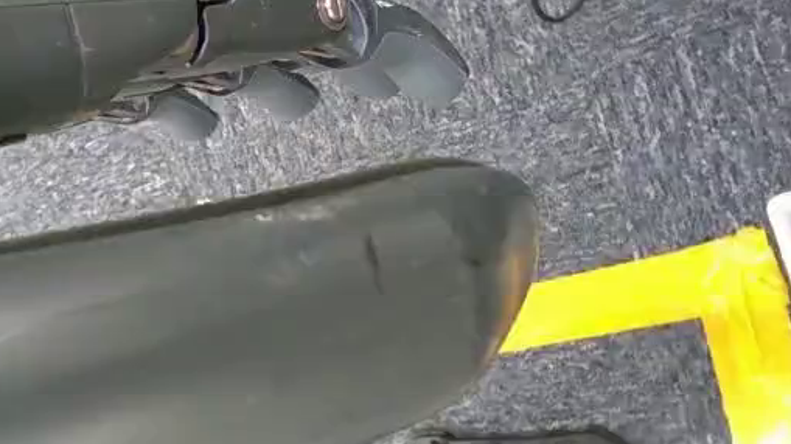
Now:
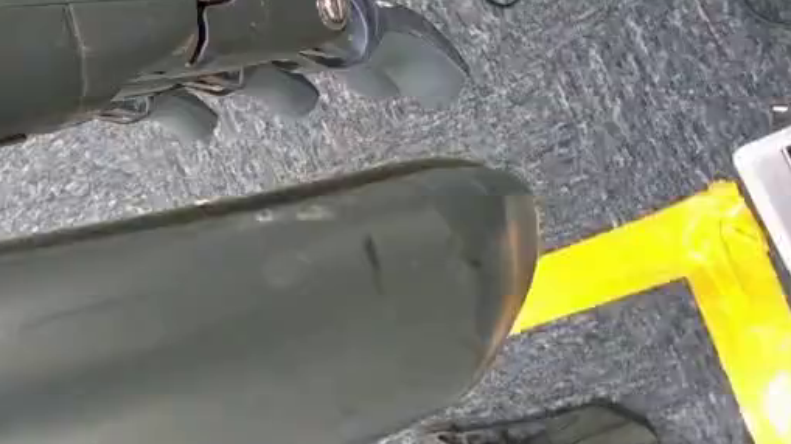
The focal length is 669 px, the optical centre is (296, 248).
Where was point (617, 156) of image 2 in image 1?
[649, 188]
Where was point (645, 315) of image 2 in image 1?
[654, 351]
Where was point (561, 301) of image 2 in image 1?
[571, 325]
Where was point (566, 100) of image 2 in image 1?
[604, 124]
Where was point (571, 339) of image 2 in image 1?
[576, 363]
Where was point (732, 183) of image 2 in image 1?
[762, 231]
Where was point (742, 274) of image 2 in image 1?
[757, 322]
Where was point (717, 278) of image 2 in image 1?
[732, 323]
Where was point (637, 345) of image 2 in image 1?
[642, 378]
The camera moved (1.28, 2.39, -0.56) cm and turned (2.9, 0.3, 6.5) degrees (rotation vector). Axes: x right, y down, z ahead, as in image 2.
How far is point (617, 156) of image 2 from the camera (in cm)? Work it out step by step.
Same point in image 1: (649, 188)
Lens distortion: small
Without the rotation = (649, 188) rotated by (-2.9, -0.3, -6.5) degrees = (636, 183)
Disparity in y = 183 - 156 = 27 px
Pixels from centre = 183 - 248 = -65 px
Depth = (focal length · move down - pixels from centre · move ahead) / disparity = (669 · 2.39 - (-65) · (-0.56)) / 27 = (1598.91 - 36.4) / 27 = 1562.51 / 27 = 57.9 cm
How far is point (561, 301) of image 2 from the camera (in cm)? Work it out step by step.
Same point in image 1: (571, 325)
Lens distortion: small
Without the rotation = (571, 325) rotated by (-2.9, -0.3, -6.5) degrees = (577, 328)
Disparity in y = 328 - 301 = 27 px
Pixels from centre = 328 - 248 = 80 px
Depth = (focal length · move down - pixels from centre · move ahead) / disparity = (669 · 2.39 - 80 · (-0.56)) / 27 = (1598.91 - (-44.8)) / 27 = 1643.71 / 27 = 60.9 cm
